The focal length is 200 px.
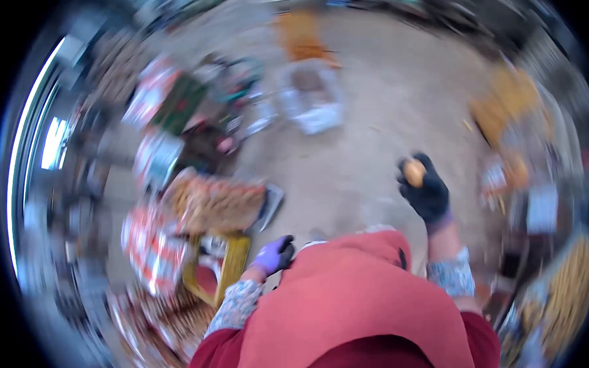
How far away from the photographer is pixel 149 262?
938mm

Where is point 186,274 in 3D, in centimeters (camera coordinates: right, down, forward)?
(-78.8, 63.5, 118.2)

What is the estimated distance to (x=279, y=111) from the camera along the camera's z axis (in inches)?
54.27

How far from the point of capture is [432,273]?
0.28 metres

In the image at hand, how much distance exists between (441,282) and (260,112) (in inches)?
60.16

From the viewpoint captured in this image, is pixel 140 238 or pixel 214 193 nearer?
pixel 214 193

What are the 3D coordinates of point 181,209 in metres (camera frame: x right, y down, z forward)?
(-0.550, 0.119, 0.856)

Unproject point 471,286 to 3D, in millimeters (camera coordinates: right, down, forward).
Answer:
(323, 189, 221)

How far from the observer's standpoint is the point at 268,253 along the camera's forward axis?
1.486 feet

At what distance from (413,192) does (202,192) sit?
0.76 metres

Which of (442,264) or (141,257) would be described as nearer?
(442,264)

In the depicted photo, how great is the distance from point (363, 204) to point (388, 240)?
74.3cm

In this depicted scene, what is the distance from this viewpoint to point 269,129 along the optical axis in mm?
1477

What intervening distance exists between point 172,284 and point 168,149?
842mm

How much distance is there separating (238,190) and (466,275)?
962 millimetres

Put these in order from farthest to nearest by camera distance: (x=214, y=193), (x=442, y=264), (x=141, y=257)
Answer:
(x=141, y=257) > (x=214, y=193) > (x=442, y=264)

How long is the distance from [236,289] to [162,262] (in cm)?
94.2

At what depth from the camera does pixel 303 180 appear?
1.35 metres

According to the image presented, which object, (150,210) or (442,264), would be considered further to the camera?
(150,210)

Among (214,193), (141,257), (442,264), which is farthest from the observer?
(141,257)

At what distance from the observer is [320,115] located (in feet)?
4.03

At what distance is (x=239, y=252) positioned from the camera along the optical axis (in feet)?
4.17

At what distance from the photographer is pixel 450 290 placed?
235mm
